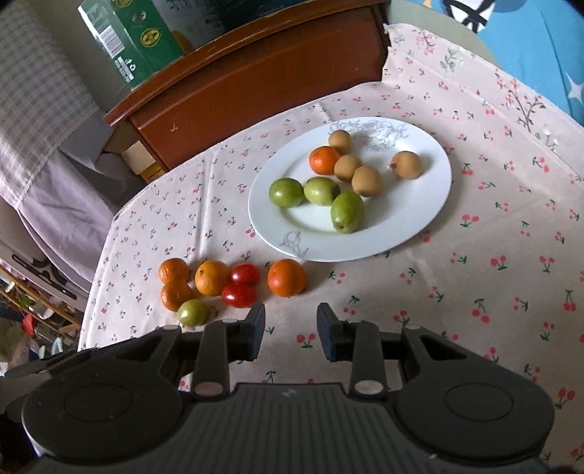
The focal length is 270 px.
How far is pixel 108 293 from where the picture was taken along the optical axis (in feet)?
1.034

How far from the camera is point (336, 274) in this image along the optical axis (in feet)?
0.665

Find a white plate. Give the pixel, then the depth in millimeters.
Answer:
(412, 226), 188 millimeters

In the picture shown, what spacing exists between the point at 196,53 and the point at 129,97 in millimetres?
127

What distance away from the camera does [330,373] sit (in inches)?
6.29

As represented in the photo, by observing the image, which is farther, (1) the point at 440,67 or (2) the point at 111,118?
(2) the point at 111,118

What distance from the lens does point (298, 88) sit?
37.2 centimetres

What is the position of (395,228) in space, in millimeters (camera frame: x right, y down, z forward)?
(81, -13, 196)

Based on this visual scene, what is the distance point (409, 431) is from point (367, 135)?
0.298m

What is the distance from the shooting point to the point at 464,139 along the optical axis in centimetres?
23.2

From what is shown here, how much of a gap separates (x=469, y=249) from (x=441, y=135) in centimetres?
15.4

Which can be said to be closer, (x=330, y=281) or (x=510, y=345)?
(x=510, y=345)

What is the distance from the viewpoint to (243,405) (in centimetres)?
5.1

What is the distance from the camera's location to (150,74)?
0.309 m

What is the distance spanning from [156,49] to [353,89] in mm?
304

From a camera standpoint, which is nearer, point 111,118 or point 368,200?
point 368,200

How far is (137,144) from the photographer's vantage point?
520 millimetres

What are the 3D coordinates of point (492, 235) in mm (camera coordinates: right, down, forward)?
(154, -7, 162)
